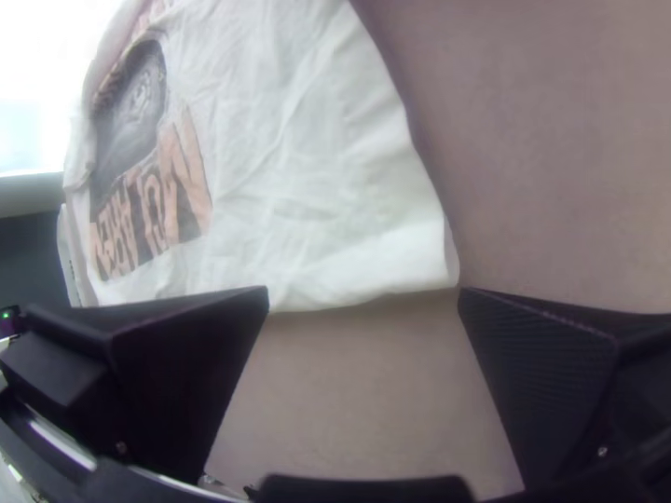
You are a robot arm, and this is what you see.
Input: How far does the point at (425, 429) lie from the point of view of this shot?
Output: 16.5 cm
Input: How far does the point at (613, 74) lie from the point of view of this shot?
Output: 7.6 cm
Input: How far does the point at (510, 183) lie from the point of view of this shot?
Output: 11.5 cm
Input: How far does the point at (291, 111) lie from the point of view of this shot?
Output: 16.6 cm
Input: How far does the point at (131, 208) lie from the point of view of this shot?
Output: 31.6 cm
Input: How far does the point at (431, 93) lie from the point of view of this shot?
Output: 12.3 cm
